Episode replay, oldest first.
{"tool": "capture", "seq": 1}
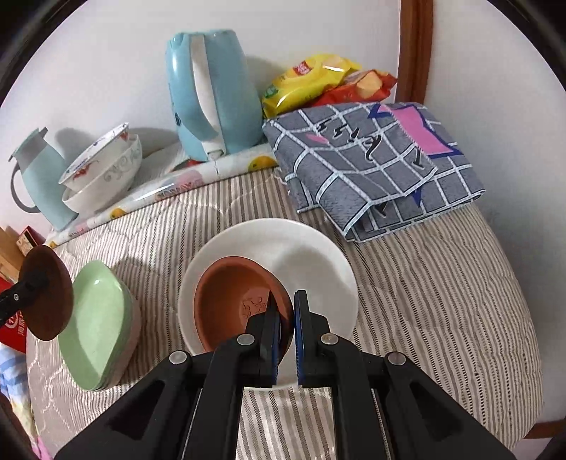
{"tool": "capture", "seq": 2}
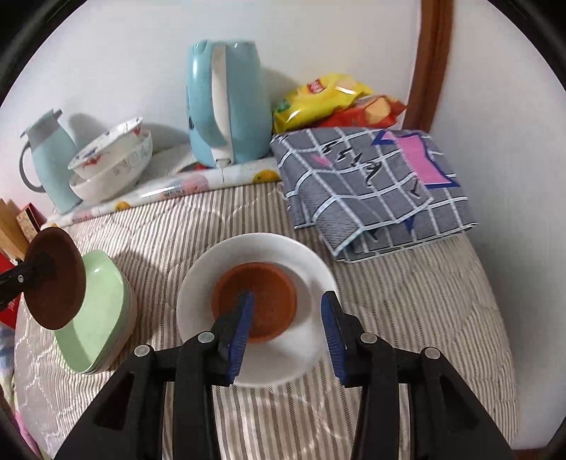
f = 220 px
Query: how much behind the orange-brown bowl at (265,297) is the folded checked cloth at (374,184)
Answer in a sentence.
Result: The additional distance from the camera to the folded checked cloth at (374,184), beyond the orange-brown bowl at (265,297), is 3.0 inches.
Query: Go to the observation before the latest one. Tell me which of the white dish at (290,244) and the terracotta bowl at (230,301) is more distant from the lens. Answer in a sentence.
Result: Of the white dish at (290,244) and the terracotta bowl at (230,301), the one farther from the camera is the white dish.
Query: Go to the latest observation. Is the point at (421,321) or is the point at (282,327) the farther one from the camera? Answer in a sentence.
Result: Of the two, the point at (421,321) and the point at (282,327), the farther is the point at (421,321).
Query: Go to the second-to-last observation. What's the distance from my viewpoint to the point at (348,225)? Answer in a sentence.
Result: From where the picture was taken, the point at (348,225) is about 6.9 inches away.
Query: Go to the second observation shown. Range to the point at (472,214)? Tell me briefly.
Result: The point at (472,214) sits 8.8 inches from the camera.
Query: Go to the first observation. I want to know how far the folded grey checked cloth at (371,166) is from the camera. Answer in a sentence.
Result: The image puts the folded grey checked cloth at (371,166) at a depth of 8.7 inches.
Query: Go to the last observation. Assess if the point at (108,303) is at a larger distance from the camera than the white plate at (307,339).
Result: yes
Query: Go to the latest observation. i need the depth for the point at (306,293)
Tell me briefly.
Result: The point at (306,293) sits 6.9 inches from the camera.
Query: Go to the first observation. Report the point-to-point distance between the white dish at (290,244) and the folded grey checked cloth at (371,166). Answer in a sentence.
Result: Going straight from the white dish at (290,244) to the folded grey checked cloth at (371,166) covers 5.4 inches.
